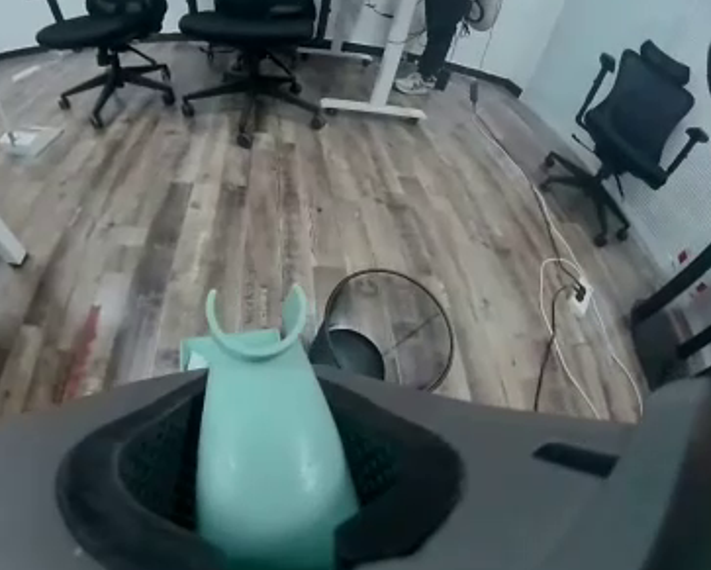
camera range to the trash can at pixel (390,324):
0.85 metres
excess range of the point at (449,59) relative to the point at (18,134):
1.71 metres
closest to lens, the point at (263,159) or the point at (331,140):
the point at (263,159)
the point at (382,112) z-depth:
1.39 metres
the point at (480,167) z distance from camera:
1.46 metres
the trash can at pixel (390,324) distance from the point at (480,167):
1.07 metres
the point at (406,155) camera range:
1.31 metres
